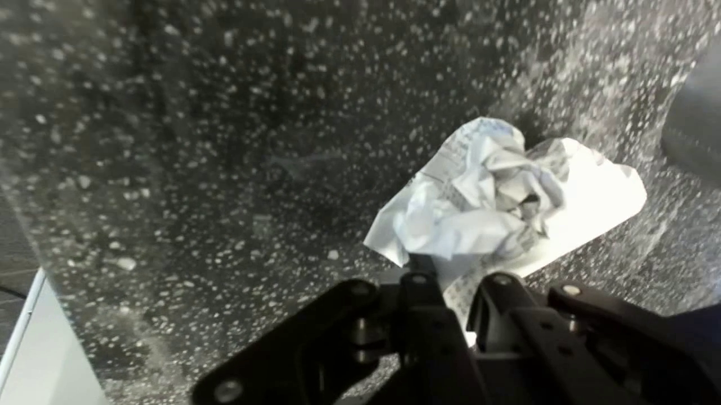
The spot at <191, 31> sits 0.104 m from the camera.
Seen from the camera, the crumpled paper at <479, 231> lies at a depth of 0.136 m.
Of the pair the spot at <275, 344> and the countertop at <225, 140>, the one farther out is the countertop at <225, 140>.
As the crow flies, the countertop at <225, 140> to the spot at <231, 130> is 0.004 m.
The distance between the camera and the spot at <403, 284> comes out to 0.125 m.
